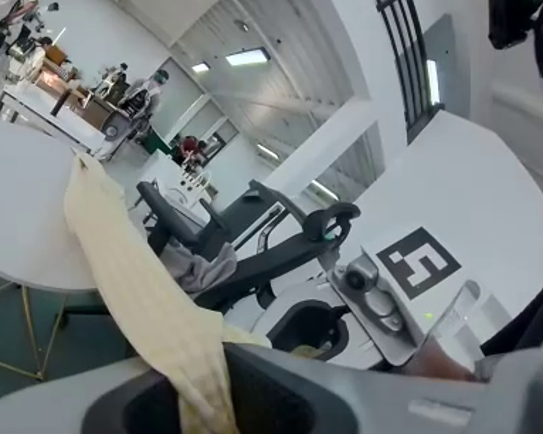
<question>How far into the scene is the spot at pixel (315,176), counting from the camera?
1. 0.5 m
2. 0.2 m
3. 1.0 m
4. 2.1 m</question>
<answer>4. 2.1 m</answer>
<question>How far into the scene is the spot at pixel (339,169), counting from the camera?
1. 8.5 m
2. 4.2 m</question>
<answer>2. 4.2 m</answer>
<question>How far into the scene is the spot at pixel (166,248), counting from the camera?
1. 1.4 m
2. 0.7 m</question>
<answer>2. 0.7 m</answer>
<question>How far into the scene is the spot at pixel (367,121), counting from the camera?
1. 2.0 m
2. 1.3 m</question>
<answer>1. 2.0 m</answer>
<question>How far into the scene is the spot at pixel (186,207), counting from the camera?
1. 0.9 m
2. 0.5 m
3. 1.6 m</question>
<answer>3. 1.6 m</answer>
<question>How far into the scene is the spot at pixel (295,224), counting from the camera?
1. 0.6 m
2. 2.0 m
3. 3.6 m
4. 1.1 m</question>
<answer>4. 1.1 m</answer>
